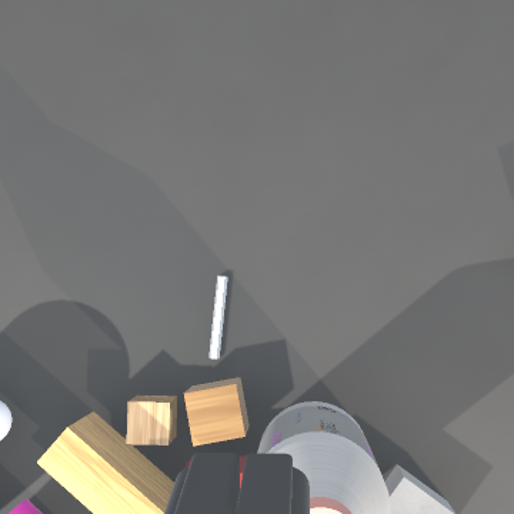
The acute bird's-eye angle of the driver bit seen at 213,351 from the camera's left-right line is 84°.
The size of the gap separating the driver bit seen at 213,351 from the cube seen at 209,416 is 0.5 inches.
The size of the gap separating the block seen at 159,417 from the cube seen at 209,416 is 0.4 inches.
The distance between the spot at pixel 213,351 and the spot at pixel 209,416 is 1.5 inches.
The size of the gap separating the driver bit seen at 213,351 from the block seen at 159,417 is 1.1 inches.
